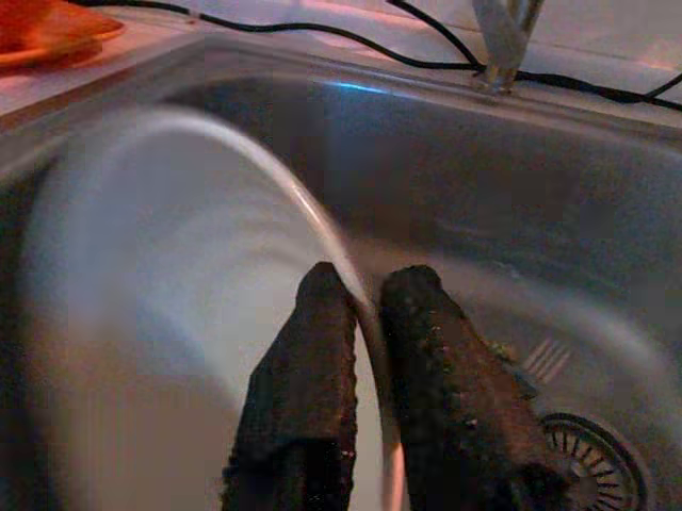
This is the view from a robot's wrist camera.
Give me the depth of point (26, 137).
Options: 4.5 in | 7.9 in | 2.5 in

7.9 in

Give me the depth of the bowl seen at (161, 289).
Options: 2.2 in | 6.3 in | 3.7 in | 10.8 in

6.3 in

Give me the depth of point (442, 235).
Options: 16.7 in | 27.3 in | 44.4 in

16.7 in

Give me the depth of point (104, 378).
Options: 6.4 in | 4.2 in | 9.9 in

6.4 in

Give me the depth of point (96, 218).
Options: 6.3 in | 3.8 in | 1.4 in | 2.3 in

6.3 in

